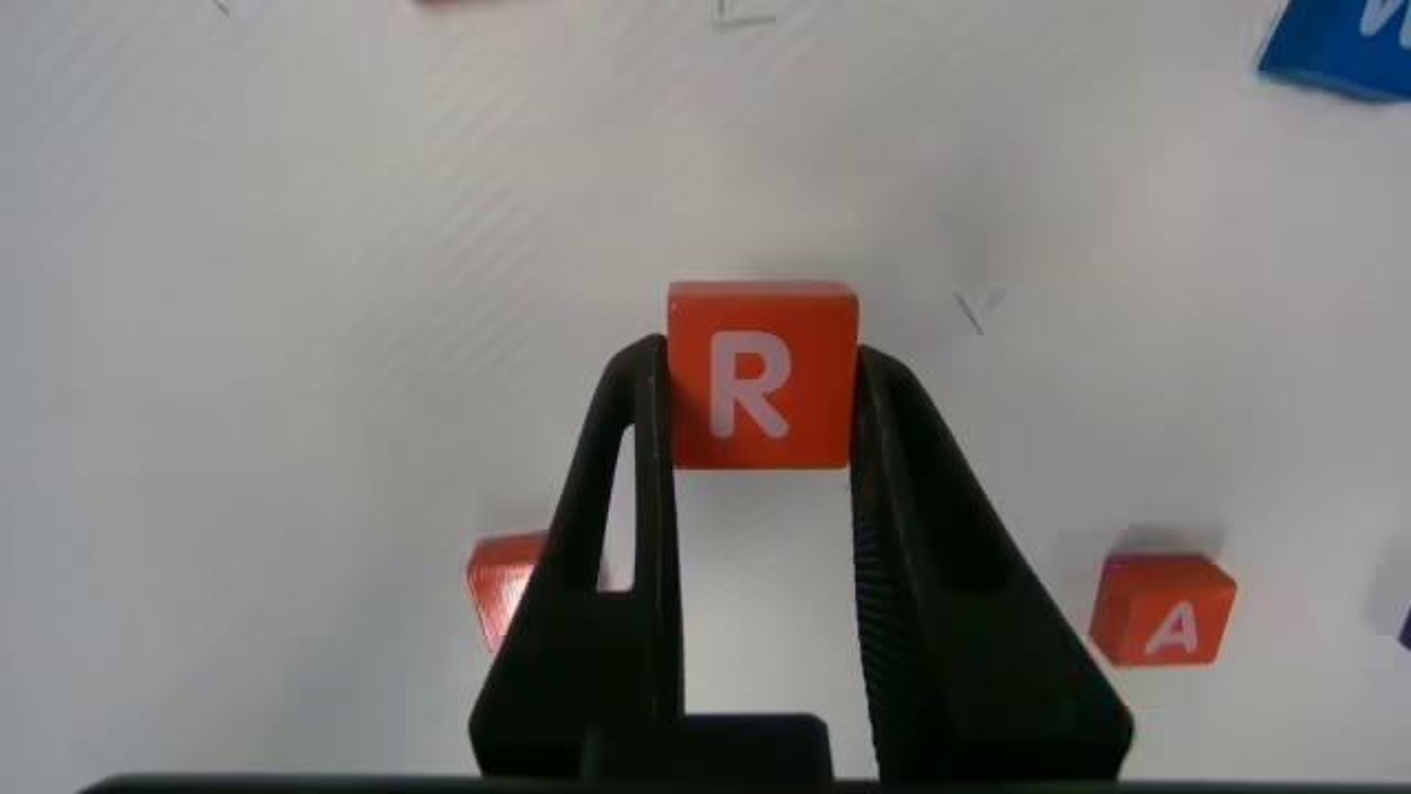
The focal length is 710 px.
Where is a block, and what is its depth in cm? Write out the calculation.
Pixel: (761, 334)
Endpoints: (763, 283), (763, 468)
Span in pixels = 468 - 283 = 185 px
Physical span: about 3.2 cm
Depth = focal length * physical span / span in pixels = 710 * 3.2 / 185 = 12.3 cm
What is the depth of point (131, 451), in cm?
18.7
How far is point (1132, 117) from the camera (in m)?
0.165
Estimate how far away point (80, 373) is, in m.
0.179
